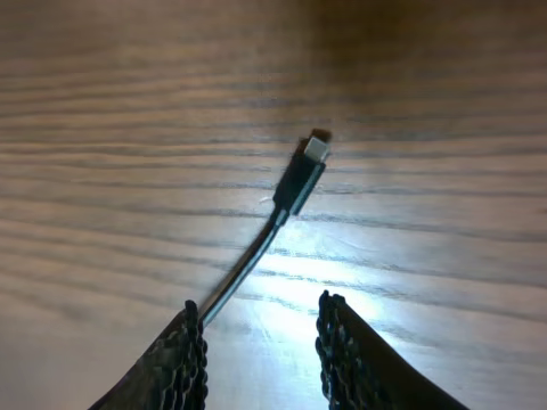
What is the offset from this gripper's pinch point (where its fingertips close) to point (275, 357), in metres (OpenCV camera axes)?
(0.007, 0.039, 0.085)

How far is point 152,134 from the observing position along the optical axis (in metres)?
0.151

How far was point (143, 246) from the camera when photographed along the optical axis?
0.562 ft

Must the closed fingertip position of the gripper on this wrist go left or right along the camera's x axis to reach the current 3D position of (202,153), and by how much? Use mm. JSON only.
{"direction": "left", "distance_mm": 23}

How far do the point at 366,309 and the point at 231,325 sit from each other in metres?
0.063

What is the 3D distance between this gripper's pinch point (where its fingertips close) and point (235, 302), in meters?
0.080

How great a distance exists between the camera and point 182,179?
15.5 centimetres

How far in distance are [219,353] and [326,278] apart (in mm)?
71

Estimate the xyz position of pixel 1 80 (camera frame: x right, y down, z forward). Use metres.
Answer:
(-0.120, -0.055, 0.155)

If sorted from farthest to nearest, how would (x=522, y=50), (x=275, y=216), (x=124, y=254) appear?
(x=124, y=254) > (x=275, y=216) > (x=522, y=50)

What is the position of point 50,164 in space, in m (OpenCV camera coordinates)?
(-0.104, -0.019, 0.165)

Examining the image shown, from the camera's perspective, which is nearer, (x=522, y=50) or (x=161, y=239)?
(x=522, y=50)

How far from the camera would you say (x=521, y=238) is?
0.140 meters

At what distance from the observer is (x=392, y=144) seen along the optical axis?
136 mm

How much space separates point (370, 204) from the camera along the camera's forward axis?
14.5 centimetres

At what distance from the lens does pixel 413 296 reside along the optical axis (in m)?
0.155

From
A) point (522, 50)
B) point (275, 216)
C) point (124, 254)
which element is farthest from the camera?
point (124, 254)

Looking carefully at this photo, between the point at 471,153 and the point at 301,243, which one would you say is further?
the point at 301,243

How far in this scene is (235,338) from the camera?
0.591ft

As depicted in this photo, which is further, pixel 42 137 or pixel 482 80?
pixel 42 137

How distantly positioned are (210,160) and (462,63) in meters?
0.095

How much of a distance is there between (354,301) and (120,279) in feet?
0.372

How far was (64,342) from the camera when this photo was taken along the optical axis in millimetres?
204

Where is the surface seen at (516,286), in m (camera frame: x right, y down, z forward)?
(0.093, 0.031, 0.146)

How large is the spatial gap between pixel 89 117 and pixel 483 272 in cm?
17.2

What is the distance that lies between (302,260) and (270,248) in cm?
1.4

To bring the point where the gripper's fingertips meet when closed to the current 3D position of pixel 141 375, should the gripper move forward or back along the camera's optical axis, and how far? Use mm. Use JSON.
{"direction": "back", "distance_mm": 30}
